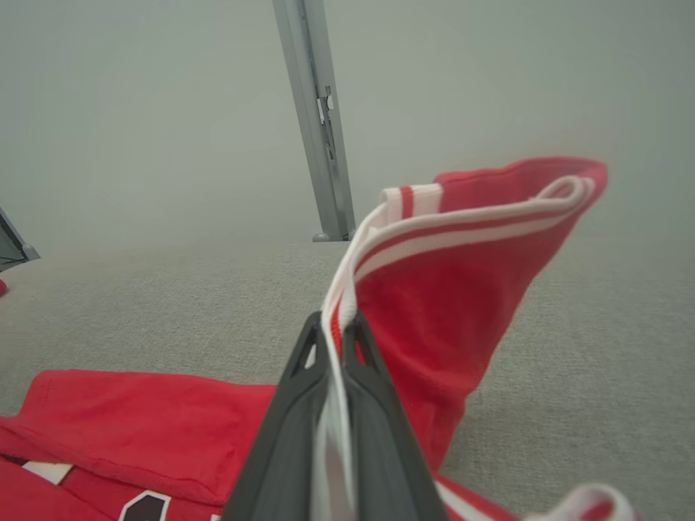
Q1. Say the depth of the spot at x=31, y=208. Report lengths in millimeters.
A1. The range from the camera to the spot at x=31, y=208 is 921 mm.

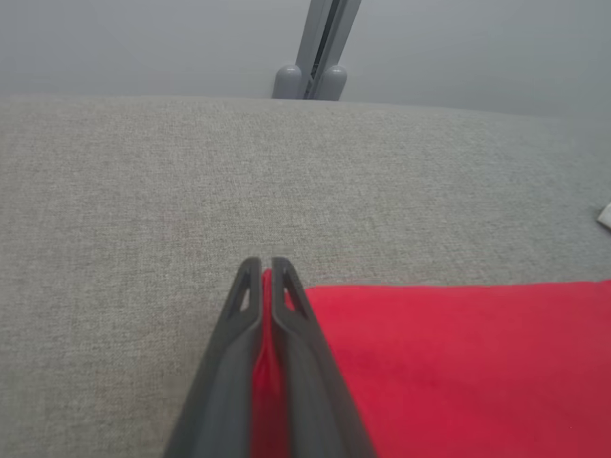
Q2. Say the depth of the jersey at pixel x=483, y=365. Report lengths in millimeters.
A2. The range from the camera to the jersey at pixel x=483, y=365 is 149 mm.

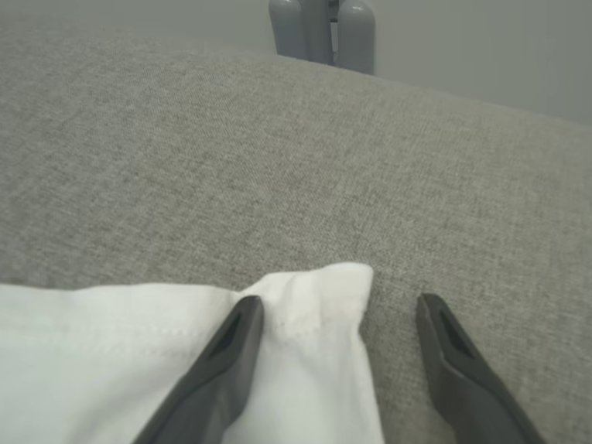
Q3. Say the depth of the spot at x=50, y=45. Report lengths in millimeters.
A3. The range from the camera to the spot at x=50, y=45 is 217 mm.

